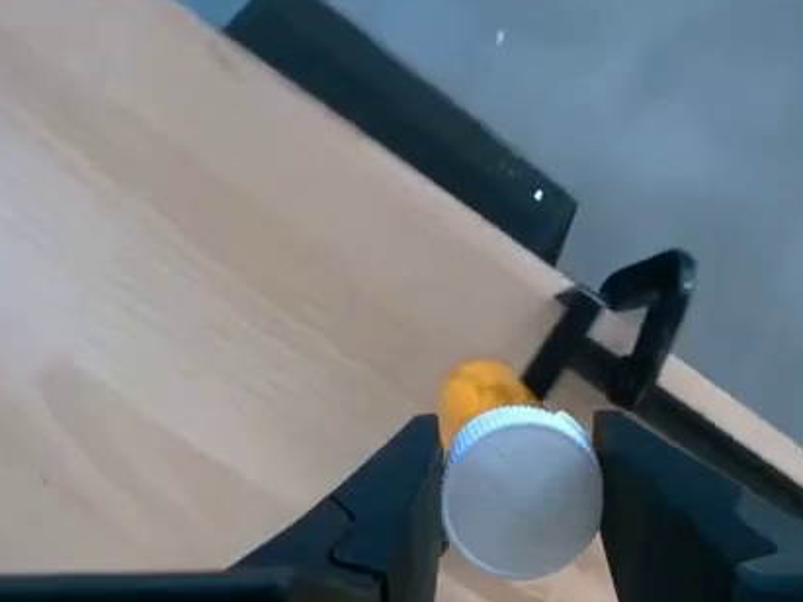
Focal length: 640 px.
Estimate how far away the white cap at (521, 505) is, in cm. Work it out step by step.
Actual span ≈ 2.6 cm
Endpoints: (521, 407), (521, 577)
Span in pixels = 577 - 407 = 170 px
Depth = focal length × actual span / span in pixels = 640 × 2.6 / 170 = 9.8 cm
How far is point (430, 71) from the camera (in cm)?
124.9
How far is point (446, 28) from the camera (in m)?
1.259
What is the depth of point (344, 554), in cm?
6.1
